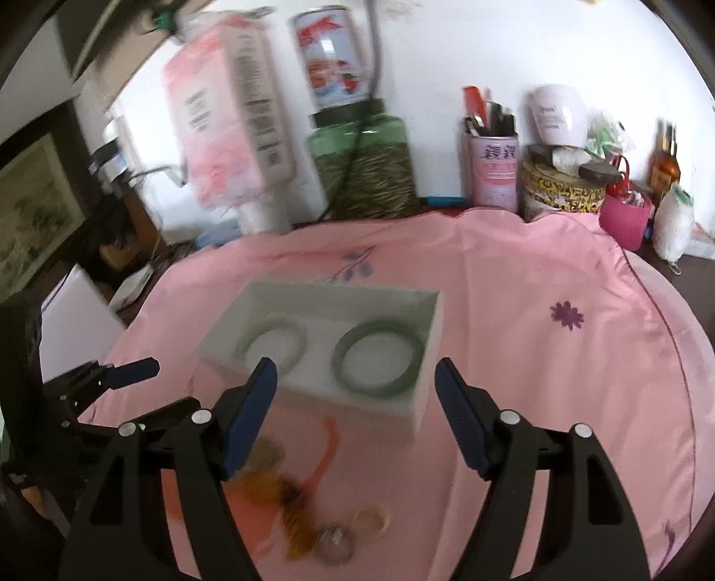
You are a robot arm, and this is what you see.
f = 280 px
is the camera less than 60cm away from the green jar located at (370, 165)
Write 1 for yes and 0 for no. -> 1
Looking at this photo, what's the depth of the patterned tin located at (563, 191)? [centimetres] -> Roughly 19.9cm.
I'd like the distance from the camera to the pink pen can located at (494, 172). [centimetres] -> The camera is 24.7cm from the pink pen can located at (494, 172).
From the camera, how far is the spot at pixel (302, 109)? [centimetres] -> That's 31.2cm.
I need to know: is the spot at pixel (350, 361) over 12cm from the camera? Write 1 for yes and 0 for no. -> 1
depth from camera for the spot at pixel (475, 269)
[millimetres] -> It's roughly 254mm from the lens.
